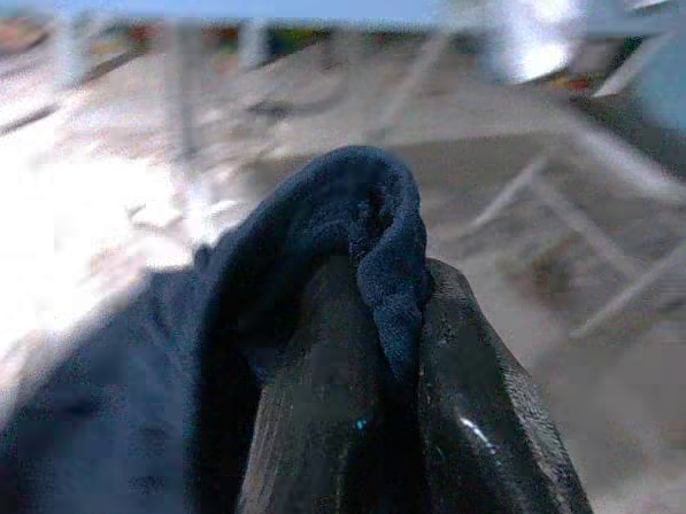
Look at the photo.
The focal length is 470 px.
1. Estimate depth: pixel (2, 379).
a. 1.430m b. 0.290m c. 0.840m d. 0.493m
c.
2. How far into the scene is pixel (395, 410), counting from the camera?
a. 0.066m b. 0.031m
a.
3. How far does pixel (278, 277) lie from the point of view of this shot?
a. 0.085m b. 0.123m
a.
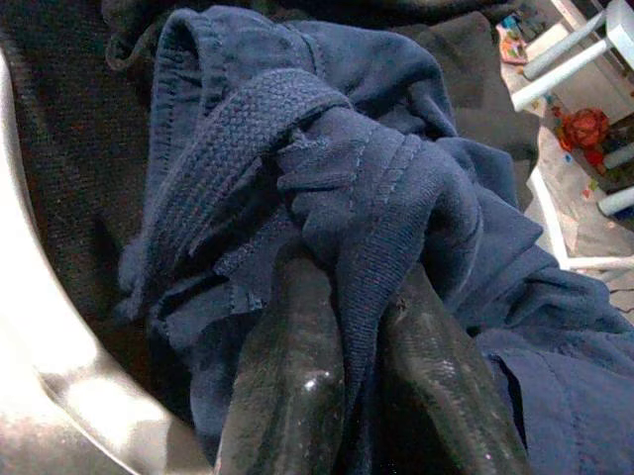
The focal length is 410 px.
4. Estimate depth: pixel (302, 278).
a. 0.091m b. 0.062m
b.
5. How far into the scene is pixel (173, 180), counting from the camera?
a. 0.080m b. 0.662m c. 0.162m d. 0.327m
a.
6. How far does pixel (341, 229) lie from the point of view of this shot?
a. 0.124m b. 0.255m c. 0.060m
c.
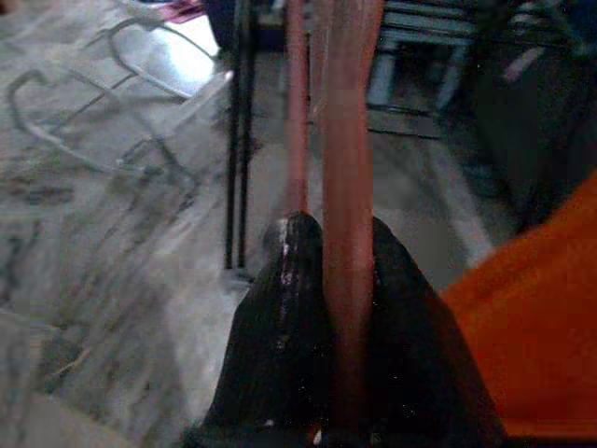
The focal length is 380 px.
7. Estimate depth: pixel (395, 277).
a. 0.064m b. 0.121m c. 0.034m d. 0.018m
a.
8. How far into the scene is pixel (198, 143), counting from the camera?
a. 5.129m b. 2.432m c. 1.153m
c.
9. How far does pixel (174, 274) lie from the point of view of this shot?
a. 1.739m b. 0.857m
b.
